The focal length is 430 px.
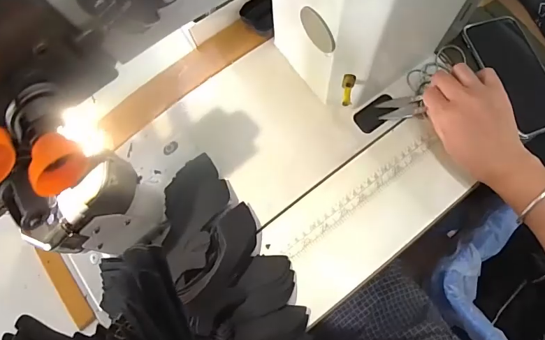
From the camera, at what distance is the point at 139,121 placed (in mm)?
500

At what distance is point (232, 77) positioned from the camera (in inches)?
19.73

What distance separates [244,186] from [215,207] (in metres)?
0.045

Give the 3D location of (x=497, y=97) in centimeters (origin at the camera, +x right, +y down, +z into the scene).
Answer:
(22.2, -7.5, 38.3)

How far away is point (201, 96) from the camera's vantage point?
49.8 cm

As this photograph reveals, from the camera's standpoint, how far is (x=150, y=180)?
472 mm

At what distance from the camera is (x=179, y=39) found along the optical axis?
1.703 feet

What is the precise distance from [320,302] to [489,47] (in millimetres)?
359

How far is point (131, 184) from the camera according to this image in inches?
13.33

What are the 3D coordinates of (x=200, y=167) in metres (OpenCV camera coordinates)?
(-0.078, -0.003, 0.456)

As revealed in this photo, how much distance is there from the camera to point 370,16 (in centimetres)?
30.2

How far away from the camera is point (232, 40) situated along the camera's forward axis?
51.2cm

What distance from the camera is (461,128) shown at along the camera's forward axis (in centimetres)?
38.4

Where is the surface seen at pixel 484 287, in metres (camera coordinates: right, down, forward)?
(0.389, 0.226, 0.714)
